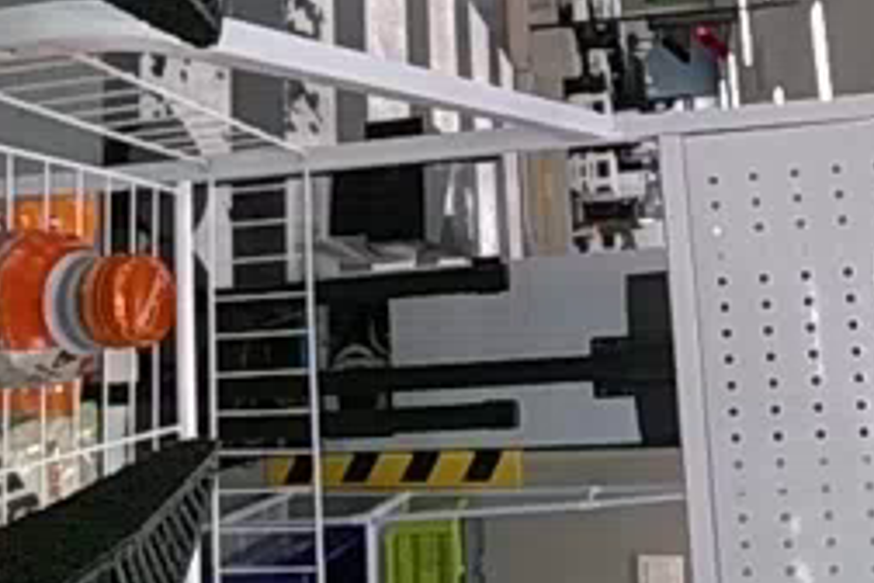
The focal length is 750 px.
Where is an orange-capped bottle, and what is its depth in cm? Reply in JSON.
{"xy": [15, 303], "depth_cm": 28.2}
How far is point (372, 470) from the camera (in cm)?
218.0
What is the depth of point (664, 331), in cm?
143.0
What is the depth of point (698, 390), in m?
0.465
